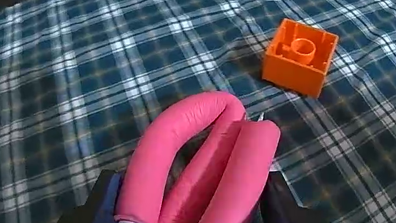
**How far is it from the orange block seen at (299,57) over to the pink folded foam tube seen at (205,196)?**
86 millimeters

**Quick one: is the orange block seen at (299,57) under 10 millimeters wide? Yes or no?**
no

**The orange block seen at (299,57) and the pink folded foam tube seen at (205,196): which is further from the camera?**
the orange block

